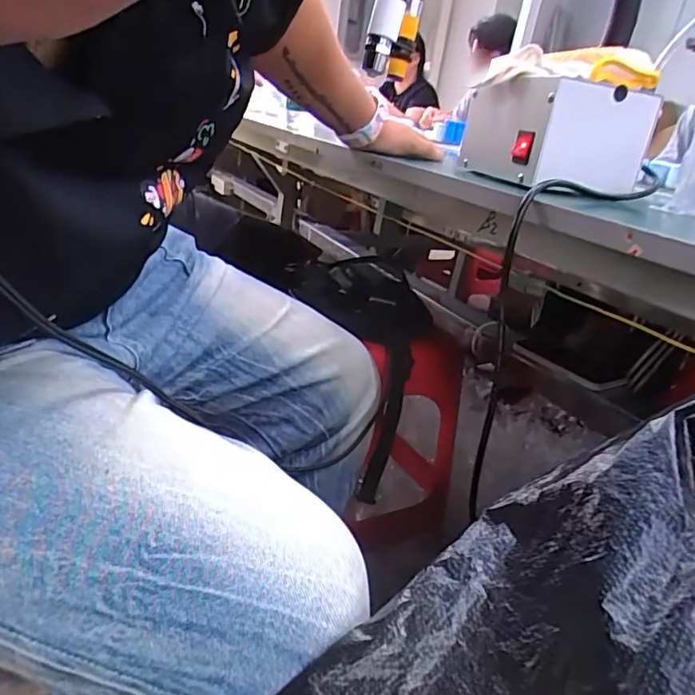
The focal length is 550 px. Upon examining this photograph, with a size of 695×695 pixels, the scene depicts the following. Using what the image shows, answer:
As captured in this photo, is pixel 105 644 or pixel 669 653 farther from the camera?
pixel 105 644

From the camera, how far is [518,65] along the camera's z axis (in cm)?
55.9

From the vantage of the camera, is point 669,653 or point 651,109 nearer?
point 669,653

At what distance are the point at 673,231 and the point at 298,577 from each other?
525 millimetres

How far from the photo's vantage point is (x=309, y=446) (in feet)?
2.07

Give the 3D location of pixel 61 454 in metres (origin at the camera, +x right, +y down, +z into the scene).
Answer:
(-0.145, 0.054, 0.277)

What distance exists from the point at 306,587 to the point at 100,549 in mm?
102

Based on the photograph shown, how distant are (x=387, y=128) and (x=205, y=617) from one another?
61.6 cm

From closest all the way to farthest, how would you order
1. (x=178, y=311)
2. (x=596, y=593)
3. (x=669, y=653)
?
(x=669, y=653) → (x=596, y=593) → (x=178, y=311)

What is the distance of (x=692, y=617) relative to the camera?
0.22m

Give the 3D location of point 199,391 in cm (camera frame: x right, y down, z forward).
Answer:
(-14.7, 4.4, 54.0)

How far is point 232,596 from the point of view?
0.861ft

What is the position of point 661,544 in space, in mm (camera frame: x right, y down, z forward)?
(143, 90, 249)

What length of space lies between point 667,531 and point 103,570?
26.3cm

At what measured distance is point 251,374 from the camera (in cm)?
56.8

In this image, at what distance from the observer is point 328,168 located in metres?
1.31

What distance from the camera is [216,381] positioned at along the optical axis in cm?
54.6

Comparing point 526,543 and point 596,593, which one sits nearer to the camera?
point 596,593

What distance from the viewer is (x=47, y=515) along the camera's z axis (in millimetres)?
258

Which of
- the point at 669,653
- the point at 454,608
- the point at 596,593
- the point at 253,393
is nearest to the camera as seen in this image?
the point at 669,653

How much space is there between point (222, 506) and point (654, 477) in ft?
0.71

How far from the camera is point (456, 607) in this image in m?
0.27
